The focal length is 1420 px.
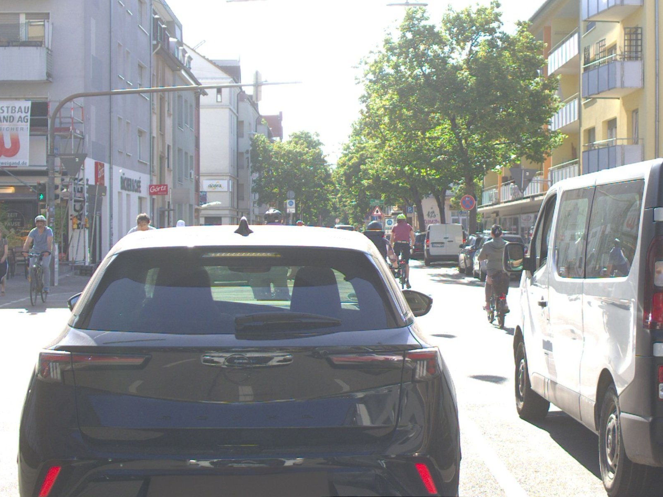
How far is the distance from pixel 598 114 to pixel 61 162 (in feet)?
77.4

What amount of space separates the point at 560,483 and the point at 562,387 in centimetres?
138

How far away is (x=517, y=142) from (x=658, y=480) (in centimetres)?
5280

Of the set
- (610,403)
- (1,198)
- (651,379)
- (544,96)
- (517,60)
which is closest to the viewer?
(651,379)

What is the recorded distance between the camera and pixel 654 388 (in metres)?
7.35

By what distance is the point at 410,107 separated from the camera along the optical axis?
55.0m

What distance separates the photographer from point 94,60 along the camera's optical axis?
46800mm

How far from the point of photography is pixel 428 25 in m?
56.0

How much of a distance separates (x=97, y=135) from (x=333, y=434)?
42064 mm

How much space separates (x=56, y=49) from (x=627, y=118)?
70.6 feet

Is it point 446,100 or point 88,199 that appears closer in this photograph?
point 88,199

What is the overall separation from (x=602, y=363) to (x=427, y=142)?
51570 mm

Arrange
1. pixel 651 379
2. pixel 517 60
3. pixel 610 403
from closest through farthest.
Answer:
pixel 651 379 → pixel 610 403 → pixel 517 60

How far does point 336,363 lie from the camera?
17.3ft

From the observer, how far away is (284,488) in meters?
5.33

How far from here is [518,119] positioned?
175ft

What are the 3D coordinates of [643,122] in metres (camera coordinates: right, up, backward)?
(10.97, 4.41, -49.86)

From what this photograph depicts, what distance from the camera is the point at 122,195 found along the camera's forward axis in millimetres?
51554

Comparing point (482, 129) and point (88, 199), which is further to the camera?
point (482, 129)

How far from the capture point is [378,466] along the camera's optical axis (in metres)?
5.30

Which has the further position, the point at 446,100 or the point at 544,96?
the point at 544,96

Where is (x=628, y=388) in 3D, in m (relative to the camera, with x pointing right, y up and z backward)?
(1.75, -0.82, -8.36)

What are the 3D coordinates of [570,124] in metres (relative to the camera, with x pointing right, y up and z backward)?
(11.00, 5.66, -65.14)
